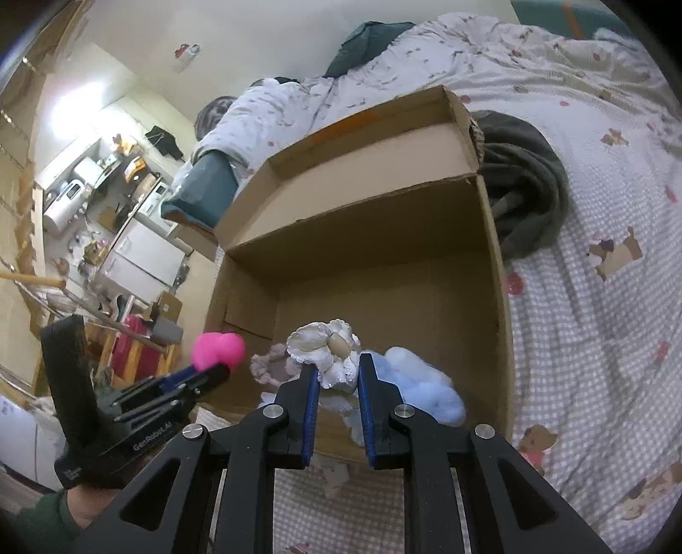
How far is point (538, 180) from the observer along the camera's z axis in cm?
17.5

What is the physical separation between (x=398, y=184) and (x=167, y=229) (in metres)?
2.98

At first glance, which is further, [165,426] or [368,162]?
[368,162]

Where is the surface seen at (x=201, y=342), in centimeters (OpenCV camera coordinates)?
(-12.3, 4.2, 20.9)

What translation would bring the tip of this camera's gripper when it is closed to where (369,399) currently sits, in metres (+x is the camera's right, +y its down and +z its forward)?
(0.010, 0.000, -0.042)

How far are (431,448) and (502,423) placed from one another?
0.08 metres

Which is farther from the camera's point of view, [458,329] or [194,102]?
[194,102]

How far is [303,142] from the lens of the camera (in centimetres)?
33.9

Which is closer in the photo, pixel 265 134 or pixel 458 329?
pixel 458 329

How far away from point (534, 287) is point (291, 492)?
1.031 ft

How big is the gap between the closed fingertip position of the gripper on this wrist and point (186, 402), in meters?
0.12

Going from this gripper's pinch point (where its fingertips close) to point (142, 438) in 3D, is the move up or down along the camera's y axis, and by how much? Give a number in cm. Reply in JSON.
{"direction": "down", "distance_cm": 5.1}

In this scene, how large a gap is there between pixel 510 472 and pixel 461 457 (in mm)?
17

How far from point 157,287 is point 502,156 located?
2.81 metres

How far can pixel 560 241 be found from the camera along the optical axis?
0.615ft

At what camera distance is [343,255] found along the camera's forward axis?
27.6cm

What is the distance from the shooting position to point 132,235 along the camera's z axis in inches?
79.39

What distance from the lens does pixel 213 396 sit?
9.92 inches

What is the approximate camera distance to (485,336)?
0.664 feet

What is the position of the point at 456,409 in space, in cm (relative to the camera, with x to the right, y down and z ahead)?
(8.0, 7.7, 15.3)

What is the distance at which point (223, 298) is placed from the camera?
0.946ft

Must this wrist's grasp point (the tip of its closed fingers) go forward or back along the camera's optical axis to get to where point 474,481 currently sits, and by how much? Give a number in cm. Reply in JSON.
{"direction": "back", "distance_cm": 7.8}

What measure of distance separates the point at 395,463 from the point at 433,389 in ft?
0.34

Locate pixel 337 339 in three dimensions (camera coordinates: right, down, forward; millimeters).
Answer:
(-1, 21, 125)

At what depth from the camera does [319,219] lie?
22.3cm

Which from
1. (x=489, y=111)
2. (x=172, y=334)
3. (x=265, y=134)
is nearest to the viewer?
(x=489, y=111)

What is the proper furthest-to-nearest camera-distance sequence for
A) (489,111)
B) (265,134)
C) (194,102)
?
(194,102)
(265,134)
(489,111)
